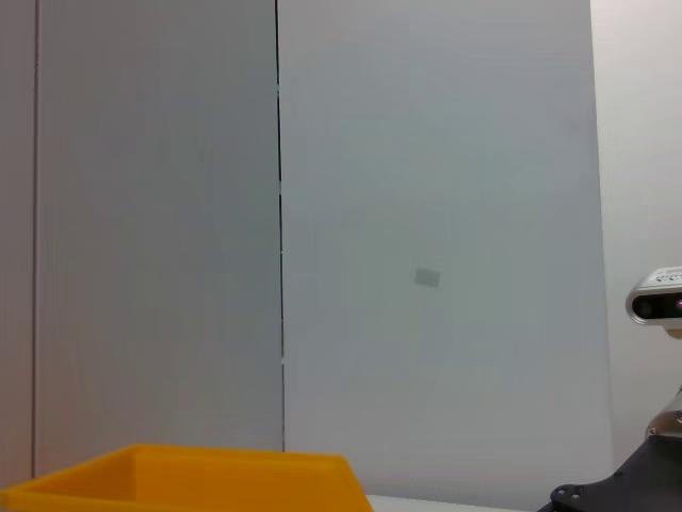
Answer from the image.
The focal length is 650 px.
Prompt: In this picture, how far from the camera is pixel (640, 131)? (Unit: millimeters) No need to be exact. Write numbers in words.
Response: two thousand three hundred twenty-one millimetres

Prompt: What's the distance from my viewpoint to pixel (174, 473)? (Unit: millimeters) No need to be exact. Write numbers in words.
Response: five hundred eighteen millimetres

Prompt: Pixel (69, 73) and pixel (541, 213): how much farther off is the second one? (Unit: millimeters) No need to be exact. Write numbers in words.
Response: two hundred twenty-two millimetres

Prompt: Measure how far pixel (640, 131) and pixel (508, 320) are from each other. (Unit: millimeters) No need to be exact. Write numbers in words.
Response: one thousand eight hundred fifty millimetres

Prompt: What's the z-distance of pixel (485, 489) from the camera? (Unit: millimeters) No need to be exact. Write numbers in words.
Response: seven hundred seventy-four millimetres

Prompt: Tell me how far into the scene pixel (158, 200) sits, measured from the camera. (Unit: millimeters) No need to be exact. Write numbers in words.
Response: six hundred forty-nine millimetres

